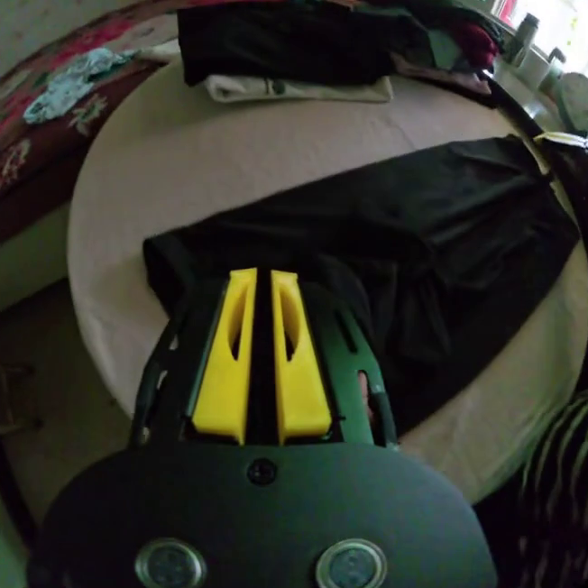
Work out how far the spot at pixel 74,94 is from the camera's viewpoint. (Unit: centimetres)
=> 44 centimetres
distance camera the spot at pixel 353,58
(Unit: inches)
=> 14 inches
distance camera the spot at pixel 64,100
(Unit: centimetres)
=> 43 centimetres
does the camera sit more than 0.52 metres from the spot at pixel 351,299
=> no
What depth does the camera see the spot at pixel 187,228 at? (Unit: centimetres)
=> 28 centimetres
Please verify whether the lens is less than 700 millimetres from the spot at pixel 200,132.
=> yes
